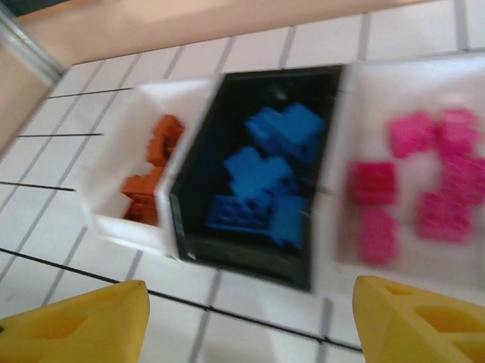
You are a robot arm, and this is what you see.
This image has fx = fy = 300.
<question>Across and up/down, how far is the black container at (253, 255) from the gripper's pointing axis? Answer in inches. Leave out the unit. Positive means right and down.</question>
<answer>0.2, 3.1</answer>
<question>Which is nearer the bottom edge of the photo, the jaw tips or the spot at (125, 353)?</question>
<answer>the spot at (125, 353)</answer>
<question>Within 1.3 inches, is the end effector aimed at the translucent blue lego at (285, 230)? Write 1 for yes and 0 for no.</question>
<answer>0</answer>
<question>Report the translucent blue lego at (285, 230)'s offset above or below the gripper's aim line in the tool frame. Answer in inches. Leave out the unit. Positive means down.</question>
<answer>2.6</answer>
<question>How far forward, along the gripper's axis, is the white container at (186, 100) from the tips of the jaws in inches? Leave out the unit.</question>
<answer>11.0</answer>
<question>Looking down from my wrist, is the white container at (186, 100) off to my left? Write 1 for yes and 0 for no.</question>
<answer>1</answer>
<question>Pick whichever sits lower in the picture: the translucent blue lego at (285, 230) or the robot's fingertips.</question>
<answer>the robot's fingertips</answer>
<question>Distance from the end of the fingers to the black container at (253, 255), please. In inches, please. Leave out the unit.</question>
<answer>5.4</answer>
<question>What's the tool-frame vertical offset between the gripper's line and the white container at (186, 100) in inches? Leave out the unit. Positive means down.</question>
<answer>-0.3</answer>
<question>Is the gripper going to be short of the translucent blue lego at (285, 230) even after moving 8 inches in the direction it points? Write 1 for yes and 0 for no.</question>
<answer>0</answer>
